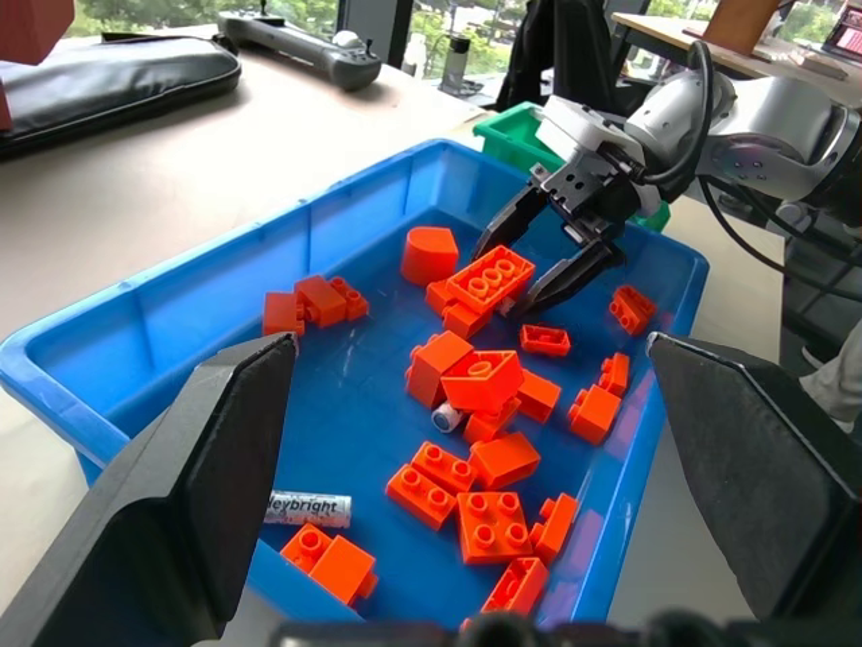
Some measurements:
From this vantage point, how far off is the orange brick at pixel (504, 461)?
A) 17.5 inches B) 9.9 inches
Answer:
B) 9.9 inches
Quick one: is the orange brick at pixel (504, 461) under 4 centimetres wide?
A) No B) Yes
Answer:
B) Yes
